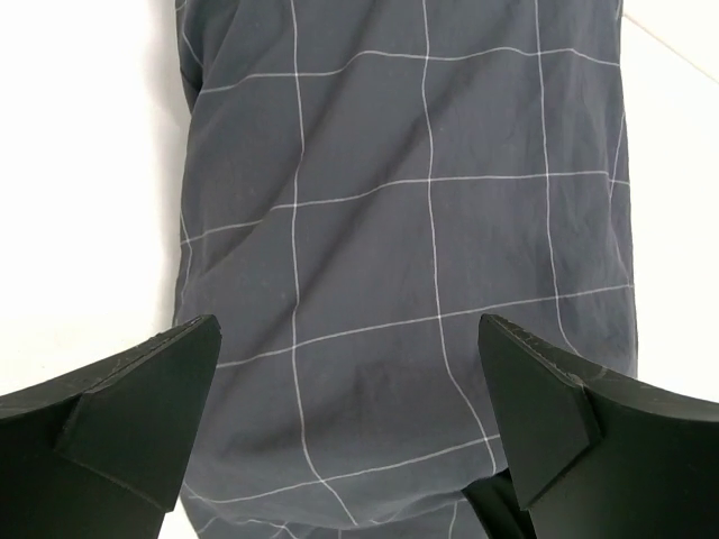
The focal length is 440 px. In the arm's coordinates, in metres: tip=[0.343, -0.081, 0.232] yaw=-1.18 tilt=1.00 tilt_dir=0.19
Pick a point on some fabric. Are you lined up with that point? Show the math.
Fabric: pixel (406, 168)
Going straight down, the gripper lands at: (291, 316)
Error right in the image ≈ 0.072 m
Error up in the image ≈ 0.095 m
Image right, in the arm's axes = (cos(yaw), sin(yaw)) = (cos(-1.18), sin(-1.18)) = (0.381, -0.925)
Image up, in the arm's axes = (-sin(yaw), cos(yaw)) = (0.925, 0.381)
Move = error right * image right + error up * image up = 0.072 * (0.381, -0.925) + 0.095 * (0.925, 0.381) = (0.115, -0.030) m
Goal = tip + move = (0.343, -0.081) + (0.115, -0.030) = (0.458, -0.111) m
Distance to move = sqrt(0.115^2 + (-0.030)^2) = 0.119 m
Lined up (within 0.02 m)? 0.119 >= 0.02, so no
